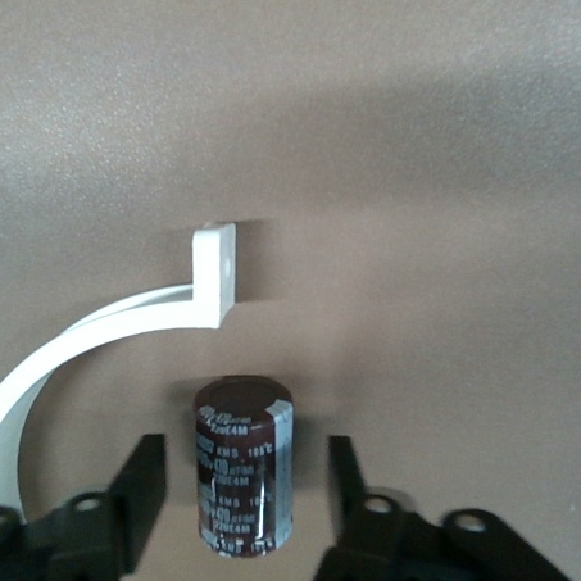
the white curved clip sideways correction	Left 1 cm
finger-to-capacitor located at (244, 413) gap	4 cm
